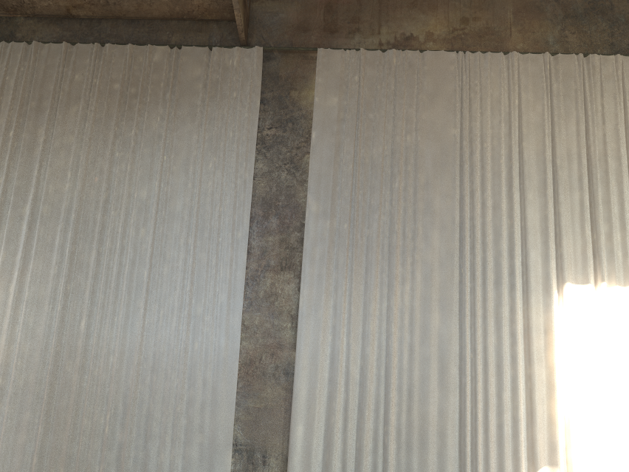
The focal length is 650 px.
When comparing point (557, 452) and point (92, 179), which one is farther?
point (92, 179)

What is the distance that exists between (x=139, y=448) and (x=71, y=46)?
743cm

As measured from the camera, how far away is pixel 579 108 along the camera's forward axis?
37.8 feet

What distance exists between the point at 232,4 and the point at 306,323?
5987 mm

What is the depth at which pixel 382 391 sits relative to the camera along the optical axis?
983cm

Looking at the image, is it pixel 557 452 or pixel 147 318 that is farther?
pixel 147 318

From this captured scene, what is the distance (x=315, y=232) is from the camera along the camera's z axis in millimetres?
10812

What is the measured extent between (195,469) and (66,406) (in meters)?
2.28

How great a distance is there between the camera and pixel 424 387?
9822 mm

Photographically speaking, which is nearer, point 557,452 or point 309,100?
point 557,452

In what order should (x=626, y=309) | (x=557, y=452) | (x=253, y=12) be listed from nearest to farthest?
(x=557, y=452) < (x=626, y=309) < (x=253, y=12)

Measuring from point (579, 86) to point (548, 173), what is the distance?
1776 mm

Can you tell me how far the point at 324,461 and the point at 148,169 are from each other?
5.73m

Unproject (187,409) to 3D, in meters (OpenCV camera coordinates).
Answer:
(-1.96, 2.68, 9.78)

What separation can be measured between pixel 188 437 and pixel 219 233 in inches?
132

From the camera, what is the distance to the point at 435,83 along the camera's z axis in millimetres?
11781

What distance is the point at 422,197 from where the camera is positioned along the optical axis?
1101 centimetres

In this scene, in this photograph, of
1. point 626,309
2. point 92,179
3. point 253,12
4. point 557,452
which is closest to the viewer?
point 557,452

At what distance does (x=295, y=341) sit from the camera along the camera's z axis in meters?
10.3

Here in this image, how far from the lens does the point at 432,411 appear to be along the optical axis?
9684mm

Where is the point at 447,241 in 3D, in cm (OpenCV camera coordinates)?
(217, 11, 1069)

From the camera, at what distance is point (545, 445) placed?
9.50 metres

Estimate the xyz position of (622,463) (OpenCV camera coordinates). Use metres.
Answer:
(4.57, 3.36, 9.42)
